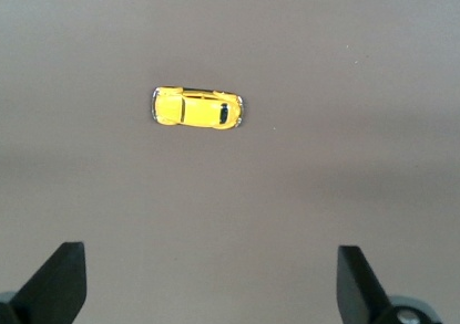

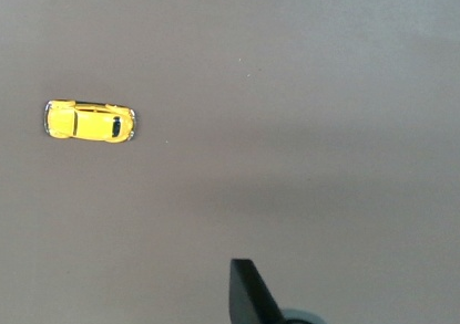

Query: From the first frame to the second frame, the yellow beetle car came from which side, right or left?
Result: Right
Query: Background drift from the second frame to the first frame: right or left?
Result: Right
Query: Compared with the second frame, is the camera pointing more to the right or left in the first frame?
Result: Left
